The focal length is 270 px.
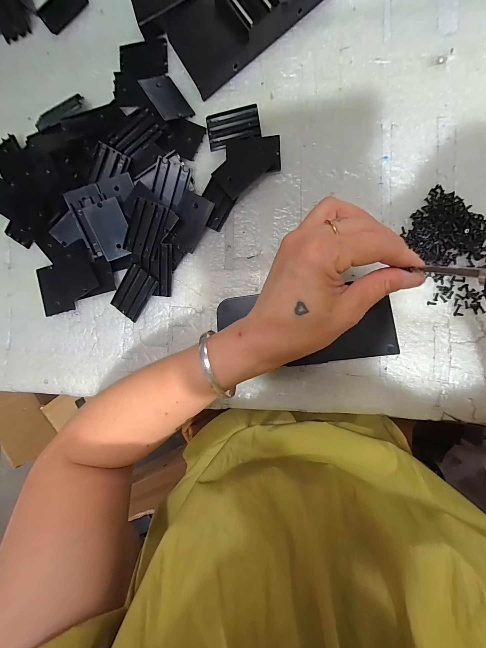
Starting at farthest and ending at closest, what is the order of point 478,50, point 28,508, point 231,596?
point 478,50 > point 28,508 > point 231,596

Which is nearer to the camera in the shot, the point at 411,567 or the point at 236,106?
the point at 411,567

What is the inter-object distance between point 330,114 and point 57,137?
0.286 metres

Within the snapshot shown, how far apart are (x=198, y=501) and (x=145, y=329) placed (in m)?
0.173

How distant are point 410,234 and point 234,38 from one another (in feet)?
0.849

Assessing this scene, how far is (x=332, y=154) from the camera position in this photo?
0.880ft

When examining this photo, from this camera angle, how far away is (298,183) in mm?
272

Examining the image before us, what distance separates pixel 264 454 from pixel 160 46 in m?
0.460

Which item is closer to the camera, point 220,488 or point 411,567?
point 411,567

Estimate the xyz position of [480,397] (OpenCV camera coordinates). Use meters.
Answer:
(0.221, 0.068, 0.249)

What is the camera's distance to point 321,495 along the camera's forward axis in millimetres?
206

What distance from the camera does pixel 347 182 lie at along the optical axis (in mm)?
266

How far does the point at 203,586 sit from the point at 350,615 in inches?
3.08

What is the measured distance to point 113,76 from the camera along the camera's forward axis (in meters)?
0.291

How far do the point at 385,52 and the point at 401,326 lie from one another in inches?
10.55

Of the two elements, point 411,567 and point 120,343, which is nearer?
point 411,567

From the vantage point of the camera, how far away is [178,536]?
0.188 meters

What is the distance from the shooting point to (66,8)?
0.298 metres

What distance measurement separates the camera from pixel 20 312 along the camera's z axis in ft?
1.017

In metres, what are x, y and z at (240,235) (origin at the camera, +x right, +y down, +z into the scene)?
(-0.003, -0.092, 0.279)

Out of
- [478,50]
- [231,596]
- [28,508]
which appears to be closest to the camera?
[231,596]

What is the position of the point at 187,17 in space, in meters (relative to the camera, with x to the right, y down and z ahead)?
(-0.056, -0.310, 0.270)

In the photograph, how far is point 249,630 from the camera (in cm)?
13.2
